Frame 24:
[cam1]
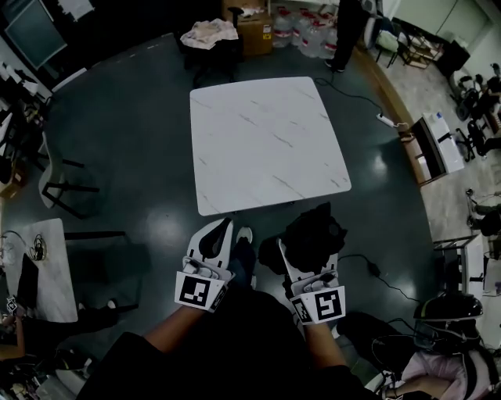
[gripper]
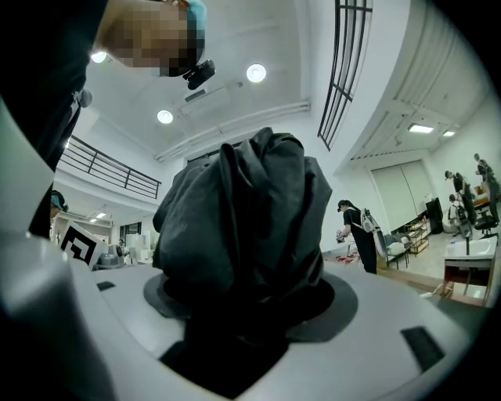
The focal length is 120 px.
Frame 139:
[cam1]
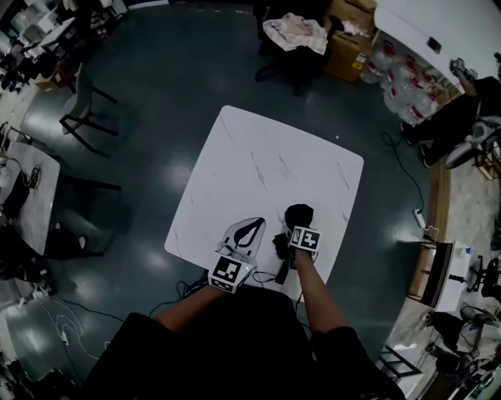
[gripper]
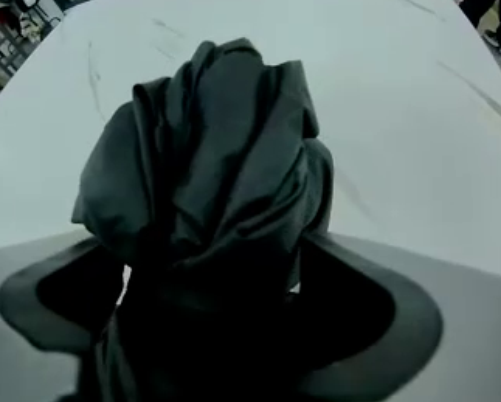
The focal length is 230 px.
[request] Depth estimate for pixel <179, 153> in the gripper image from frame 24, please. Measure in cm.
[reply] I'd say 436 cm.
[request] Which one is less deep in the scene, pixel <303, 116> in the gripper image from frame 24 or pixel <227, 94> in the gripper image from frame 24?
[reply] It's pixel <227, 94> in the gripper image from frame 24.
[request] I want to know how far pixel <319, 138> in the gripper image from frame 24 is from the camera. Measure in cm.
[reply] The camera is 300 cm from pixel <319, 138> in the gripper image from frame 24.
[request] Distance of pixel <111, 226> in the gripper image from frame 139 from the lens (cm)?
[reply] 7 cm.
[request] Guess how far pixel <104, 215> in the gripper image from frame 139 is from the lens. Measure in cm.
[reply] Pixel <104, 215> in the gripper image from frame 139 sits about 7 cm away.
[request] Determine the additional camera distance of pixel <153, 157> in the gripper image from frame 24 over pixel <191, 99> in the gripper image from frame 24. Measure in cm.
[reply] By about 165 cm.
